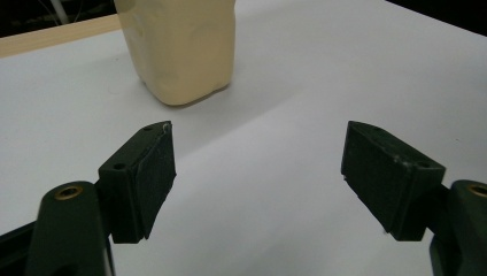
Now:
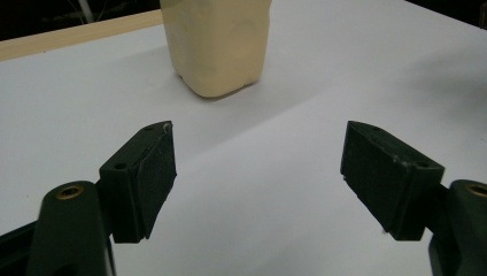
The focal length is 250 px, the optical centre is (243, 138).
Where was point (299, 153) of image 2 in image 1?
[270, 163]
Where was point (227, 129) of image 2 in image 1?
[194, 139]
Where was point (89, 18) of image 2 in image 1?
[63, 21]
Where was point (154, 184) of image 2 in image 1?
on the gripper
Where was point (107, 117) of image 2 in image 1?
[62, 131]
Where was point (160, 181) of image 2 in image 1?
on the gripper
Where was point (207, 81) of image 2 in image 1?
[170, 88]
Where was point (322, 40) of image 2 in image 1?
[297, 40]
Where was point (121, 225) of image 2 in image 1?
on the gripper
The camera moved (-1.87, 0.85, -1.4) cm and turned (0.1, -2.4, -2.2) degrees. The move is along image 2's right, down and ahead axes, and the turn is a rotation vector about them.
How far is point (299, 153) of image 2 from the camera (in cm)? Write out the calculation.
Same point in image 1: (270, 163)
Lens distortion: small
With the camera's turn undone = (270, 163) rotated by (-0.1, 2.4, 2.2) degrees = (280, 165)
Shift in x = 280 - 299 = -19 px
Pixels from centre = 280 - 243 = 37 px
Depth = (focal length * move right - pixels from centre * move ahead) / shift = (250 * (-1.87) - 37 * (-1.4)) / (-19) = (-467.5 - (-51.8)) / (-19) = -415.7 / (-19) = 21.9 cm
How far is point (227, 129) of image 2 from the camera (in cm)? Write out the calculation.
Same point in image 1: (194, 139)
Lens distortion: small
With the camera's turn undone = (194, 139) rotated by (-0.1, 2.4, 2.2) degrees = (205, 138)
Shift in x = 205 - 227 = -22 px
Pixels from centre = 205 - 243 = -38 px
Depth = (focal length * move right - pixels from centre * move ahead) / shift = (250 * (-1.87) - (-38) * (-1.4)) / (-22) = (-467.5 - 53.2) / (-22) = -520.7 / (-22) = 23.7 cm
